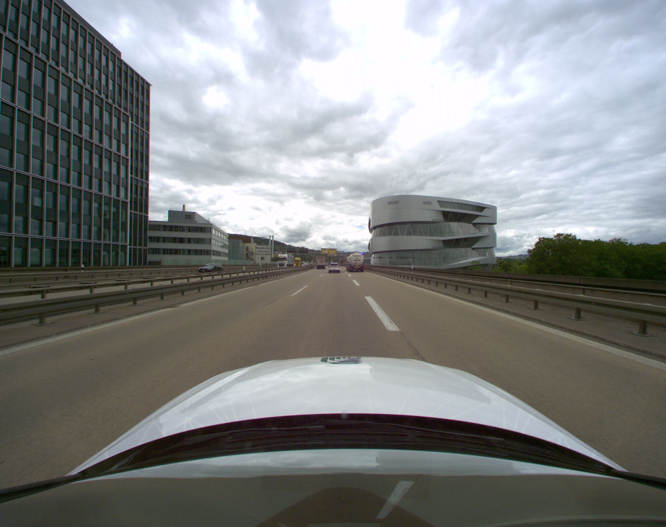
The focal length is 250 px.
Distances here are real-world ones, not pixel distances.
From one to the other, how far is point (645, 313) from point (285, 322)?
7337 millimetres

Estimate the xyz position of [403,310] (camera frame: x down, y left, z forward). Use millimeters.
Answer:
(1540, -2124, 8078)

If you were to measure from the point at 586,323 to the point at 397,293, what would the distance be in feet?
23.2

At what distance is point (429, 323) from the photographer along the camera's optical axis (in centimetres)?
625

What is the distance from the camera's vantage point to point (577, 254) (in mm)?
75255

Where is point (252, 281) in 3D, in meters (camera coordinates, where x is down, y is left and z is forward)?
(1.55, 7.06, 20.64)

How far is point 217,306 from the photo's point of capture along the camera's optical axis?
30.1 feet

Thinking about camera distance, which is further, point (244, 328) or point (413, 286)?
point (413, 286)

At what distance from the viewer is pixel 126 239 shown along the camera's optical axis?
4923cm

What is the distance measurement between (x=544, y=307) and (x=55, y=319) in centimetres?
1394

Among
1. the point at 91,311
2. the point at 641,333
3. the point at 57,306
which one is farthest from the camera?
the point at 91,311

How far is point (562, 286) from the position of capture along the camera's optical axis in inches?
309

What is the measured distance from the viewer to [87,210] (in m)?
42.5

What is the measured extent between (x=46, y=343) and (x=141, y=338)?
1638 millimetres

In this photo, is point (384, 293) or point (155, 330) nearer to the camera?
point (155, 330)

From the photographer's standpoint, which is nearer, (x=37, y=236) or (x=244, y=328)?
(x=244, y=328)

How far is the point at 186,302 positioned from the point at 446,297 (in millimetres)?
10913

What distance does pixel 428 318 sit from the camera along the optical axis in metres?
6.87

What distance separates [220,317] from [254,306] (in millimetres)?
1931

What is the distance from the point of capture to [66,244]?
39.2 metres

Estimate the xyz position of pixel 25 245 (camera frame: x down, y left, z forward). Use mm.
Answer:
(-2233, 43094, 34445)

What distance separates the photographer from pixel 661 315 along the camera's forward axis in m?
4.41

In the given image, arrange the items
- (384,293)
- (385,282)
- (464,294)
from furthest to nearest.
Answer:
1. (385,282)
2. (384,293)
3. (464,294)
